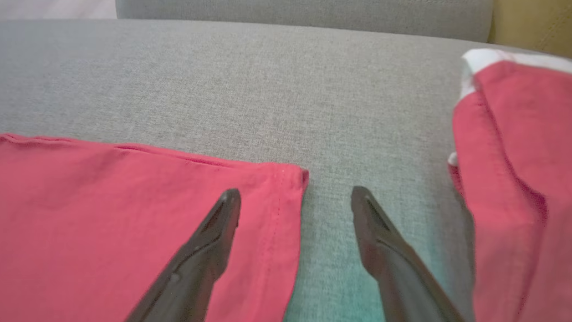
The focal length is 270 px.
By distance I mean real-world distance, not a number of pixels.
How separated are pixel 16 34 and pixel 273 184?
0.987 feet

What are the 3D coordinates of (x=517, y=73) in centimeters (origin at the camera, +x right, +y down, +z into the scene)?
(9.5, -3.6, 10.8)

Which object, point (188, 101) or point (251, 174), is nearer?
point (251, 174)

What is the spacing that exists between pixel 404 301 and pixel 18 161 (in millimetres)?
208

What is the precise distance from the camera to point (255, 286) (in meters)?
0.116

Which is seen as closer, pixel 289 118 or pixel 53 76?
pixel 289 118

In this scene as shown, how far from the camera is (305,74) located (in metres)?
0.199

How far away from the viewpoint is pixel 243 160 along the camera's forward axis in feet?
0.508

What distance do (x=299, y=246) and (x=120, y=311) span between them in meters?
0.083

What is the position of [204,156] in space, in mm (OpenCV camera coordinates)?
(-45, -2, 152)

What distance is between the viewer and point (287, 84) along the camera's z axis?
0.192 metres

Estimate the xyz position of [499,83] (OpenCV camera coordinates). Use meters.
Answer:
(0.086, -0.031, 0.107)

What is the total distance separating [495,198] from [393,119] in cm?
8.8

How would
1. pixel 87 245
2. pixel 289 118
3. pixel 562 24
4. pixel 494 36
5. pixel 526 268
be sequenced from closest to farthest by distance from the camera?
pixel 526 268 < pixel 87 245 < pixel 289 118 < pixel 562 24 < pixel 494 36

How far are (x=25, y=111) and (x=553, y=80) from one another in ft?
0.967

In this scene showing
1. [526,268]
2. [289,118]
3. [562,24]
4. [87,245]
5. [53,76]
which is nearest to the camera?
[526,268]

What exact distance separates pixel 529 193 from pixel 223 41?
22.4 cm

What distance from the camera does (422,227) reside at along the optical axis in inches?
5.20

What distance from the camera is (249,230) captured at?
0.128 meters

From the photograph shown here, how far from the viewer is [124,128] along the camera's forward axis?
0.170 meters

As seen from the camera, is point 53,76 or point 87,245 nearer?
point 87,245

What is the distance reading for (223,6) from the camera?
1.213 ft

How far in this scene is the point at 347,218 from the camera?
0.445ft
